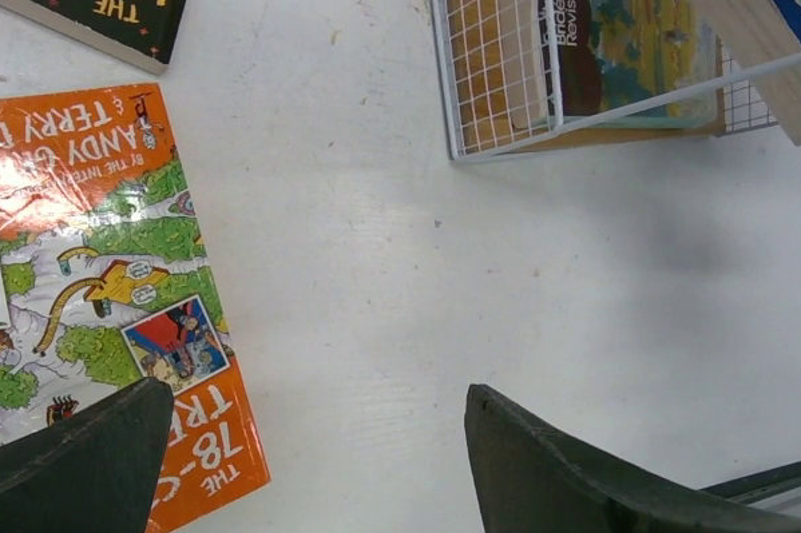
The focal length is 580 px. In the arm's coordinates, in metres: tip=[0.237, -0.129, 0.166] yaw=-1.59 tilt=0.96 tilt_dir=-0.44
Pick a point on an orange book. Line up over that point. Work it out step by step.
Orange book: at (6, 206)
Going straight down, the gripper lands at: (179, 352)
Offset right in the picture ≈ -0.069 m
Offset up in the picture ≈ 0.061 m
Picture right, in the arm's axes = (cos(yaw), sin(yaw)) = (cos(-1.59), sin(-1.59)) = (-0.019, -1.000)
Picture up, in the arm's axes = (-sin(yaw), cos(yaw)) = (1.000, -0.019)
Move = offset right × picture right + offset up × picture up = -0.069 × (-0.019, -1.000) + 0.061 × (1.000, -0.019) = (0.062, 0.068) m
Target = tip + move = (0.237, -0.129) + (0.062, 0.068) = (0.299, -0.061) m
Length of the move = √(0.062² + 0.068²) = 0.092 m
Already lined up (within 0.02 m)? 0.092 ≥ 0.02, so no
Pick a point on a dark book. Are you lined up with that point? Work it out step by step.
Dark book: at (127, 27)
Going straight down, the gripper lands at: (179, 352)
Offset right in the picture ≈ -0.022 m
Offset up in the picture ≈ 0.144 m
Picture right, in the arm's axes = (cos(yaw), sin(yaw)) = (cos(-1.59), sin(-1.59)) = (-0.019, -1.000)
Picture up, in the arm's axes = (-sin(yaw), cos(yaw)) = (1.000, -0.019)
Move = offset right × picture right + offset up × picture up = -0.022 × (-0.019, -1.000) + 0.144 × (1.000, -0.019) = (0.144, 0.019) m
Target = tip + move = (0.237, -0.129) + (0.144, 0.019) = (0.381, -0.110) m
Length of the move = √(0.144² + 0.019²) = 0.145 m
Lined up (within 0.02 m)? 0.145 ≥ 0.02, so no
